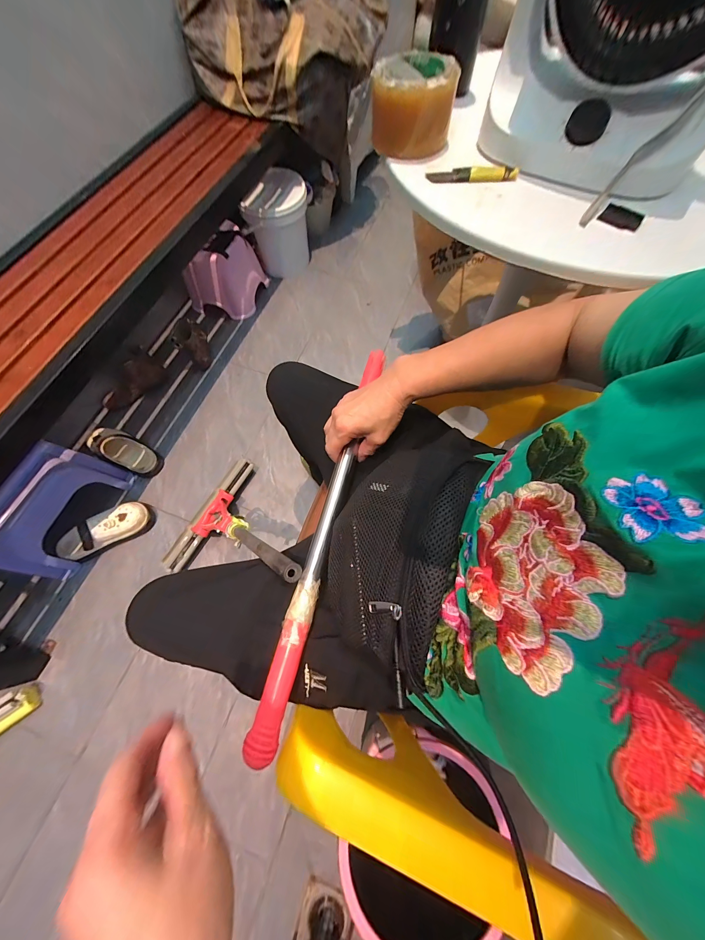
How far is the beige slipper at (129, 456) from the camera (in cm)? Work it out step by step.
Edges: (90, 434), (161, 469)
Actual span parallel to the image plane ≈ 26.3 cm
Span in the image = √((161 - 90)² + (469 - 434)²) = 79 px
Focal length ≈ 300 px
Depth = focal length · actual span / span in the image = 300 · 26.3 / 79 = 99.9 cm
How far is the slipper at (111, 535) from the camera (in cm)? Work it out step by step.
Edges: (55, 553), (153, 510)
Actual span parallel to the image plane ≈ 31.7 cm
Span in the image = √((153 - 55)² + (553 - 510)²) = 107 px
Depth = focal length · actual span / span in the image = 300 · 31.7 / 107 = 88.9 cm
